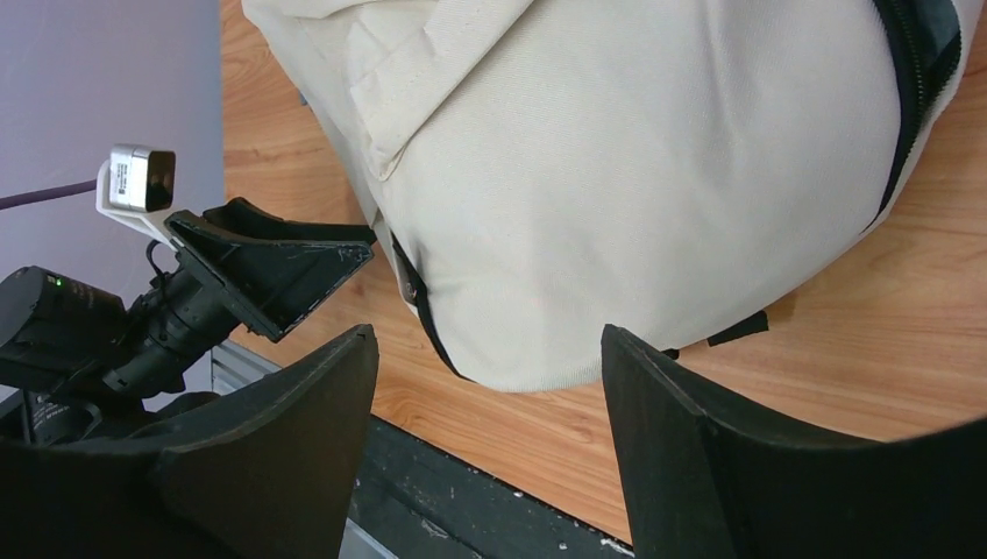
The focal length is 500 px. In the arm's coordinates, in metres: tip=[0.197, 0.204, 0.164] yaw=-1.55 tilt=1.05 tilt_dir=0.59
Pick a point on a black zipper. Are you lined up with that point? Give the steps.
Black zipper: pixel (923, 70)
Spot straight below the gripper: (624, 309)
Gap right in the image ≈ 0.096 m
Gap up in the image ≈ 0.081 m
Image right, in the arm's axes = (cos(yaw), sin(yaw)) = (cos(-1.55), sin(-1.55)) = (0.021, -1.000)
Image up, in the arm's axes = (-sin(yaw), cos(yaw)) = (1.000, 0.021)
Move = gap right × image right + gap up × image up = 0.096 × (0.021, -1.000) + 0.081 × (1.000, 0.021) = (0.083, -0.094) m
Goal = tip + move = (0.197, 0.204) + (0.083, -0.094) = (0.280, 0.110) m
Distance to move = √(0.083² + (-0.094)²) = 0.125 m
Lined up (within 0.02 m)? 0.125 ≥ 0.02, so no
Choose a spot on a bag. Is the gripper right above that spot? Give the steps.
Bag: pixel (622, 160)
Spot straight below the gripper: (624, 309)
Gap right in the image ≈ 0.003 m
Gap up in the image ≈ 0.062 m
Image right, in the arm's axes = (cos(yaw), sin(yaw)) = (cos(-1.55), sin(-1.55)) = (0.021, -1.000)
Image up, in the arm's axes = (-sin(yaw), cos(yaw)) = (1.000, 0.021)
Move = gap right × image right + gap up × image up = 0.003 × (0.021, -1.000) + 0.062 × (1.000, 0.021) = (0.062, -0.002) m
Goal = tip + move = (0.197, 0.204) + (0.062, -0.002) = (0.259, 0.202) m
Distance to move = √(0.062² + (-0.002)²) = 0.062 m
Lined up (within 0.02 m)? 0.062 ≥ 0.02, so no
